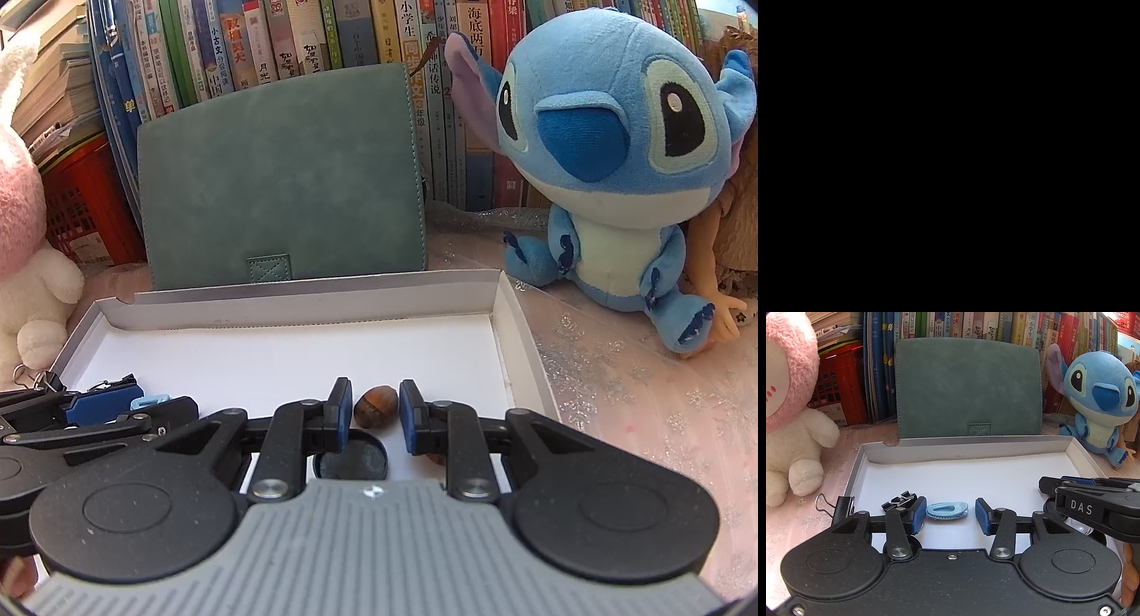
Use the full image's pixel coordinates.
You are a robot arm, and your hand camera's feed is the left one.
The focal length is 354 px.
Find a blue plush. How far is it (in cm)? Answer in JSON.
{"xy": [616, 174], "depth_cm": 12.5}
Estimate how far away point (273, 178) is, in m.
0.216
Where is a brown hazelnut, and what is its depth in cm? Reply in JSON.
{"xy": [376, 405], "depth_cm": 15.6}
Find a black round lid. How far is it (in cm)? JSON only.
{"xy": [351, 460], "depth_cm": 14.6}
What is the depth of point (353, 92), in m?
0.200
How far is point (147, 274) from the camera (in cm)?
28.0
